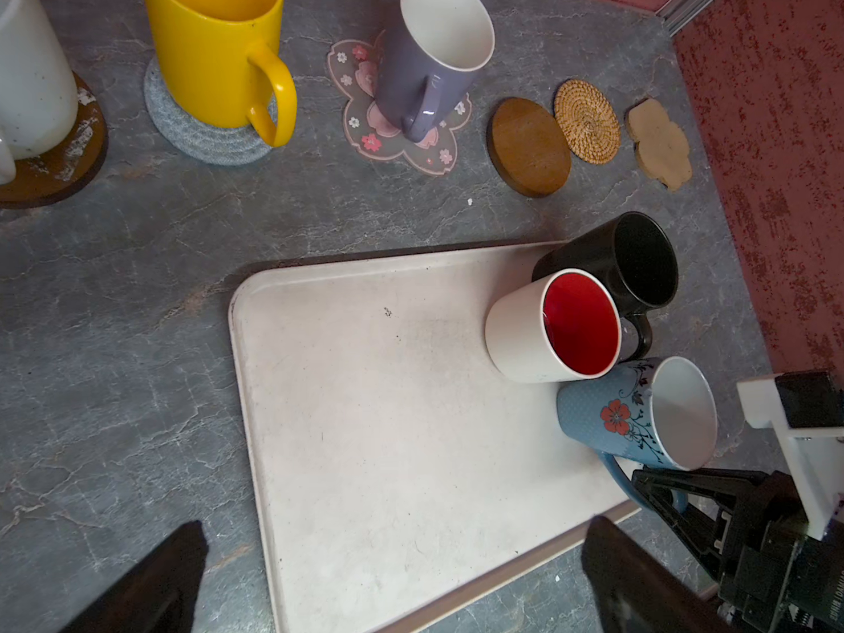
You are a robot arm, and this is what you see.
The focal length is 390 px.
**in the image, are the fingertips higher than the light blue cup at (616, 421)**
no

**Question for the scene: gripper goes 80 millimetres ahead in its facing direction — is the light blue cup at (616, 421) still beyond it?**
yes

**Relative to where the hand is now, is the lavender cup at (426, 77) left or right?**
right

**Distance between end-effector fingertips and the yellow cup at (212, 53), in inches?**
approx. 10.8 inches

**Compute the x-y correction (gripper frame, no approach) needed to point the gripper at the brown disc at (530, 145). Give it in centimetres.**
15.3 centimetres to the right and 5.8 centimetres up

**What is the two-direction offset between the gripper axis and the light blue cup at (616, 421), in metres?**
0.181 metres to the right and 0.122 metres down

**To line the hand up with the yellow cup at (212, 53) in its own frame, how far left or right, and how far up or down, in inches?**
4.4 inches to the left and 4.7 inches up

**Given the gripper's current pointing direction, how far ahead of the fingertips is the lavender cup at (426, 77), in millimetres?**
approx. 297 millimetres

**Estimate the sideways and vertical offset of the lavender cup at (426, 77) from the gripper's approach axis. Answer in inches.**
1.0 inches to the right and 4.4 inches up

